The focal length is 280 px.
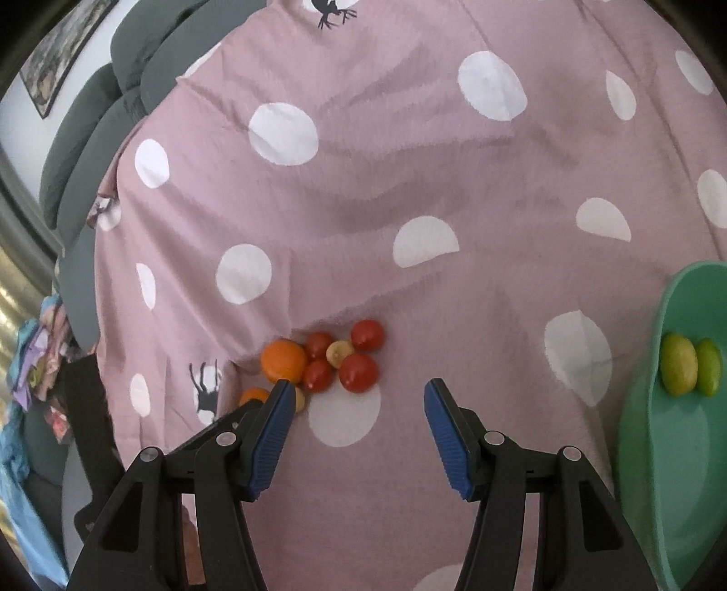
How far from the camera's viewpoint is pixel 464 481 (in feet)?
0.212

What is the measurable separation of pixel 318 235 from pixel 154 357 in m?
0.300

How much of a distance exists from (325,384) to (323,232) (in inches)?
6.08

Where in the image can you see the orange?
(284, 362)

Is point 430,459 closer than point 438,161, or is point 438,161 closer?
point 430,459

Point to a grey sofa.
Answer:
(91,137)

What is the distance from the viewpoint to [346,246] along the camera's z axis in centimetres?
28.8

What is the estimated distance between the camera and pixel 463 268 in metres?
0.217

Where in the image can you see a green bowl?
(645, 455)

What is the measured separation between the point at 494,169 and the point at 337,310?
203mm

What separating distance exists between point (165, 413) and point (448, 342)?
359 mm

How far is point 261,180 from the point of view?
0.805 feet

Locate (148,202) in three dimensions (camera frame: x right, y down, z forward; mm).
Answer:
(-273, -140, 261)

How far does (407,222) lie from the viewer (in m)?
0.273

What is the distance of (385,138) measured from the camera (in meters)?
0.211

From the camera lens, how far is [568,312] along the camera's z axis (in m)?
0.158

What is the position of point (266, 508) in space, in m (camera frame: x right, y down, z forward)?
(-0.081, 0.166, 0.184)

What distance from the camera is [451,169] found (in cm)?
22.8

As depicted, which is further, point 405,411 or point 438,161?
point 438,161

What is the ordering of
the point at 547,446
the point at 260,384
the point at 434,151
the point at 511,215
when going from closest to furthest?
1. the point at 547,446
2. the point at 434,151
3. the point at 511,215
4. the point at 260,384

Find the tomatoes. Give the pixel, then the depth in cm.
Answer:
(359, 373), 20.9 cm
